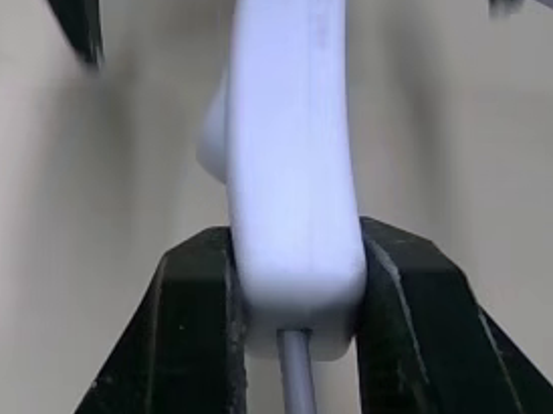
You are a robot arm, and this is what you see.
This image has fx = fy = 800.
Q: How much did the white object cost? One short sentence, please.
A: I can't tell from the photo how much the white object cost.
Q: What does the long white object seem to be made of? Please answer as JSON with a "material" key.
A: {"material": "plastic"}
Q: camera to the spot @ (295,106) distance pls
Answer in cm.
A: 9.4 cm
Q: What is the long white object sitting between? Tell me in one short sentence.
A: The long white object is between two black gripper fingers.
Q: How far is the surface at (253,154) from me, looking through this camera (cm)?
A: 9.0 cm
